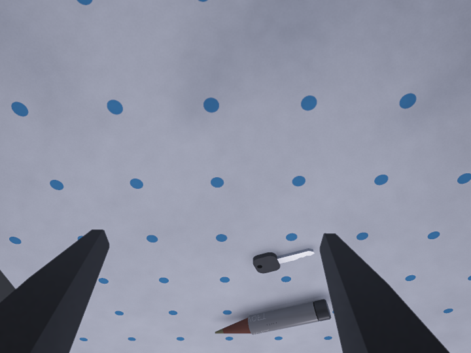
Is it a move to the right to line the TCP up with the marker? Yes or no?
Answer:
yes
How far are the tips of the gripper jaws from point column 377, row 133? No need to be exact.
Answer:
Close to 0.10 meters.
How far in the gripper's pointing direction does point column 218, row 246 lie beyond the fingertips? No need to be exact.
Answer:
Estimated 0.05 meters.
Ignoring left-right and up-down, how far ahead of the fingers along the gripper's axis is the key? No need to be exact.
Answer:
Roughly 0.04 meters ahead of the tips.
